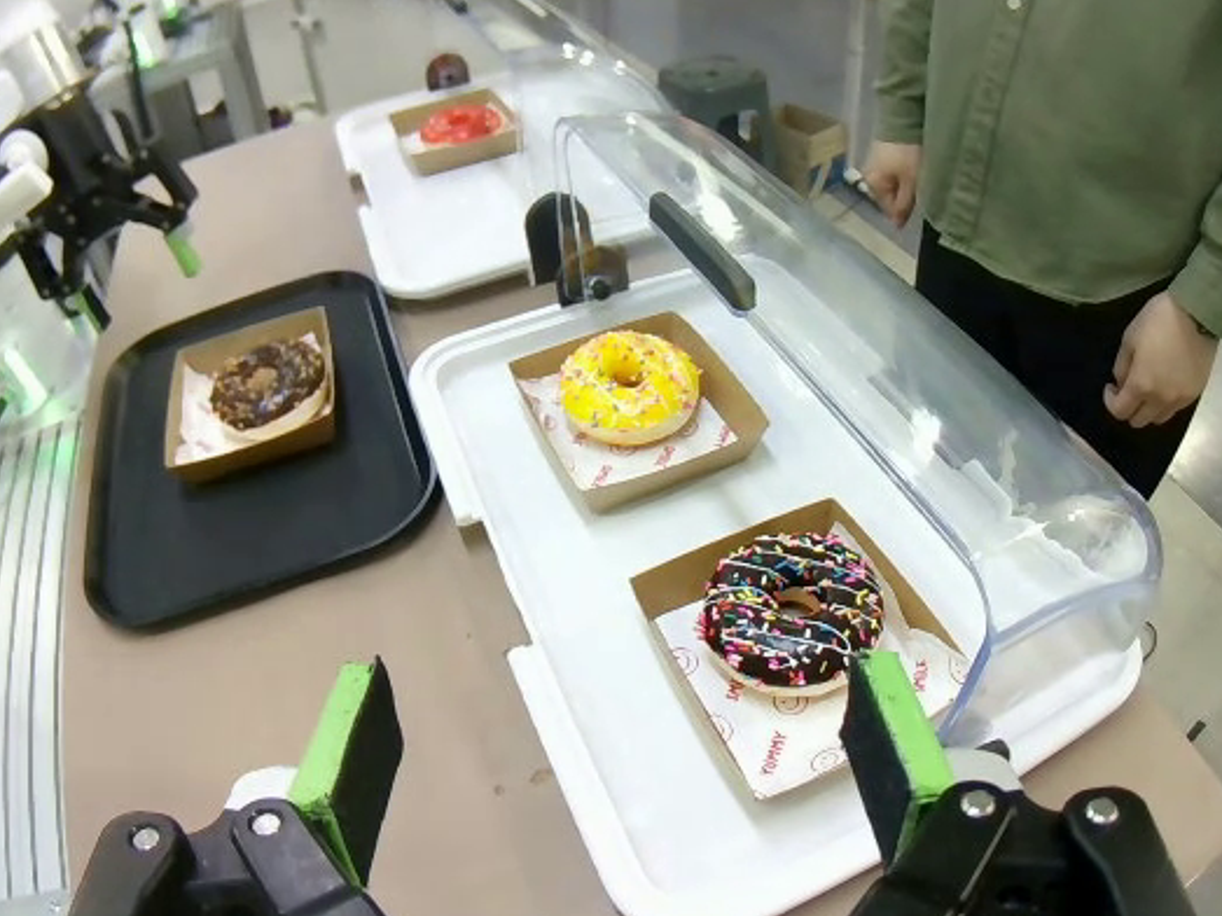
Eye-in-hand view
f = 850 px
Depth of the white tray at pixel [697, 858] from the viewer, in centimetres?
Approximately 35.5 centimetres
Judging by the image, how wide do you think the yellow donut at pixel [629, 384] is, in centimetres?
Approximately 8.9 centimetres
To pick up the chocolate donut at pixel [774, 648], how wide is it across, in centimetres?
Approximately 9.2 centimetres
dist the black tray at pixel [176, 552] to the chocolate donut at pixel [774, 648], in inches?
Approximately 15.8 inches
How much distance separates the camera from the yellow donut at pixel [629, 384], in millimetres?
Approximately 569 millimetres
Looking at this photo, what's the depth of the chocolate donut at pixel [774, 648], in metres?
Approximately 0.402 metres
